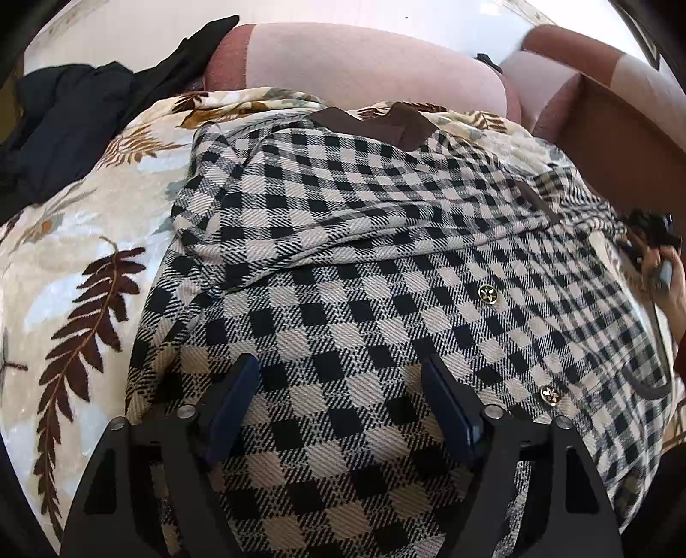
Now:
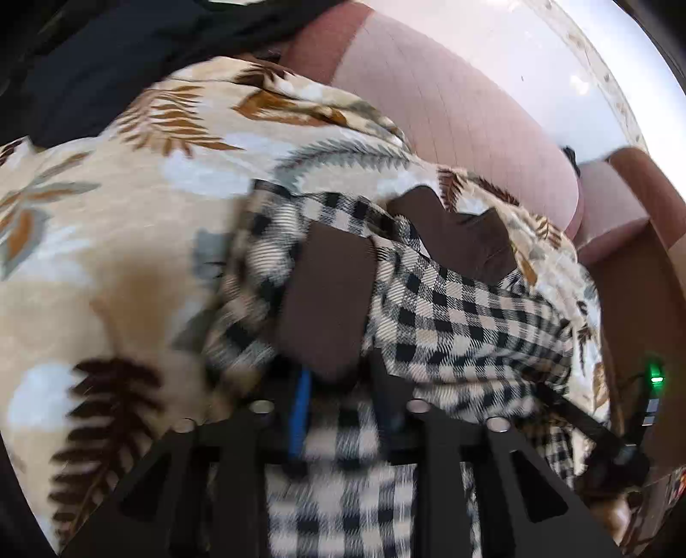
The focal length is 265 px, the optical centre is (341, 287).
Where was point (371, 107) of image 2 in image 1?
[282, 90]
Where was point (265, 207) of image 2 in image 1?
[198, 134]
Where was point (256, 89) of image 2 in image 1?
[190, 111]
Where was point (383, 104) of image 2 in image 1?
[291, 84]
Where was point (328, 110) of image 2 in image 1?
[248, 103]
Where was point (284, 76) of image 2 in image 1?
[207, 95]
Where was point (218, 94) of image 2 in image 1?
[164, 124]
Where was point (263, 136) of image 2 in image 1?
hidden
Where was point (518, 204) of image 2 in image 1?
[445, 110]
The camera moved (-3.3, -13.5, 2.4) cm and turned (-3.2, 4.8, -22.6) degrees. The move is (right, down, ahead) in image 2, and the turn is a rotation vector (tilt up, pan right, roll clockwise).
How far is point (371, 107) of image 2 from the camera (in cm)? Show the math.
In image 1: (282, 90)
Lens distortion: too large to triangulate
Depth ≈ 33.5 cm
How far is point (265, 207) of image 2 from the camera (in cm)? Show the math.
In image 1: (198, 134)
Lens distortion: too large to triangulate
Depth ≈ 13.2 cm
